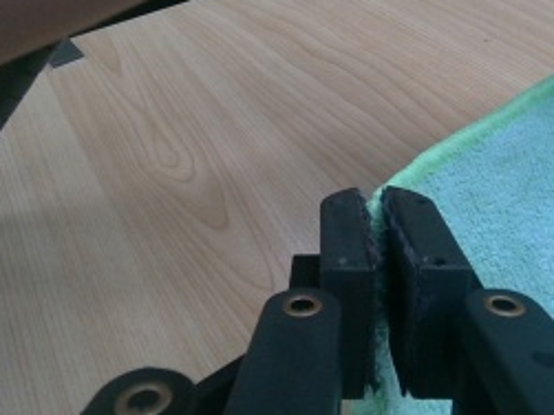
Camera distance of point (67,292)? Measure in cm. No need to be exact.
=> 20
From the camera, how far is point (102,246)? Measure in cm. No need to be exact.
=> 22
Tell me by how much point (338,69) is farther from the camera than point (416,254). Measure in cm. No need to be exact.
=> 21
